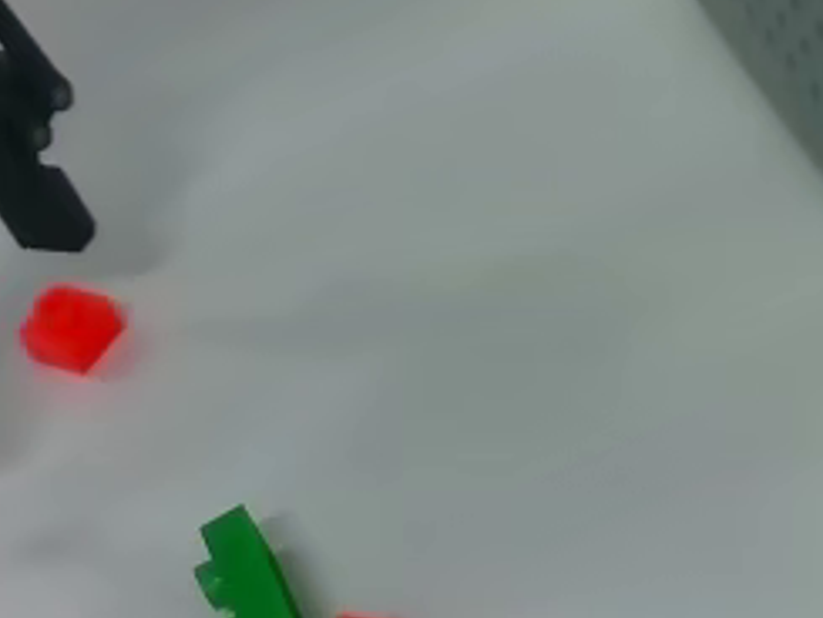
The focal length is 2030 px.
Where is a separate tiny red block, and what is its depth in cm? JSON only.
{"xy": [72, 330], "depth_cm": 42.4}
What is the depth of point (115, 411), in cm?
42.0
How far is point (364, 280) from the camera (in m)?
0.424
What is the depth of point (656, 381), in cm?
38.0
